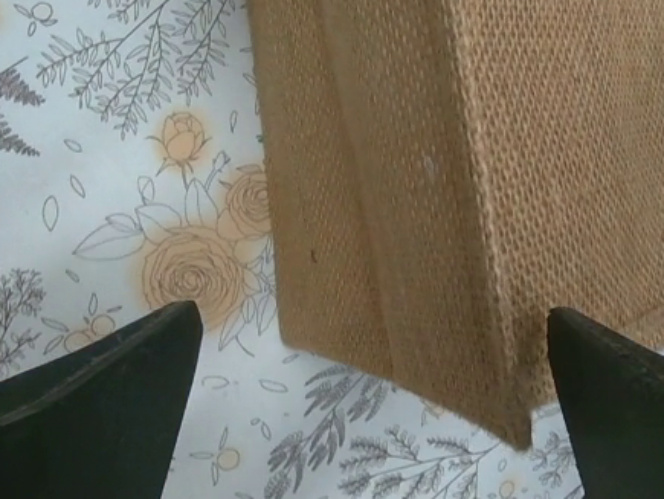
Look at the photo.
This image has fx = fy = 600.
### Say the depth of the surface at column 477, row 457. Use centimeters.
29.8 cm

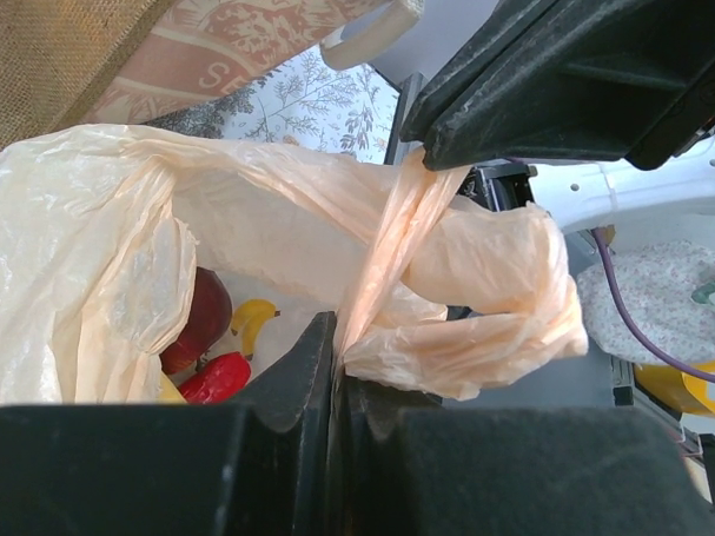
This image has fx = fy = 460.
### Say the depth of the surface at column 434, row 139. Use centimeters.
9.9 cm

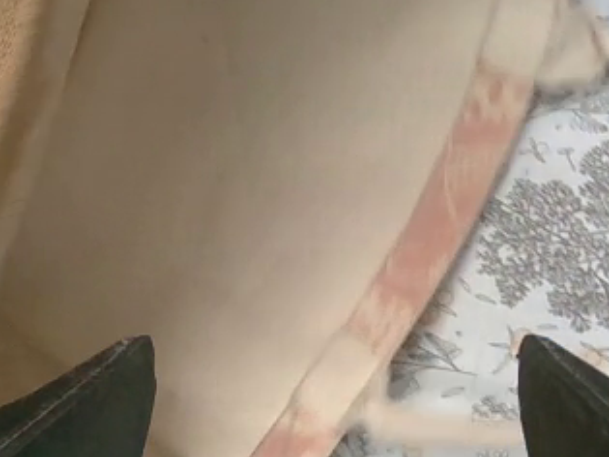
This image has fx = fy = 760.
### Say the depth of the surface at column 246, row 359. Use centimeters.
33.7 cm

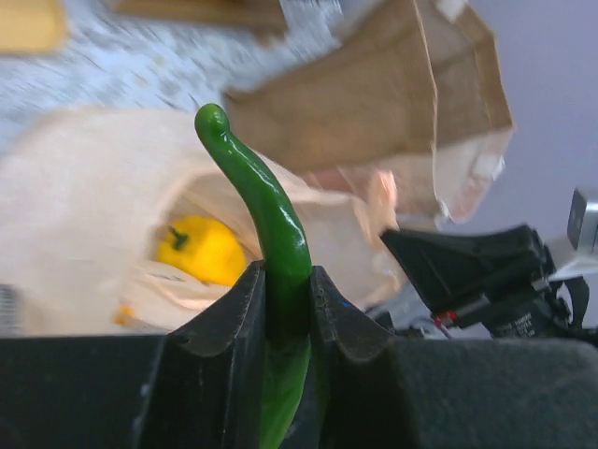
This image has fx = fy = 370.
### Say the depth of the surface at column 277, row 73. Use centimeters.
57.1 cm

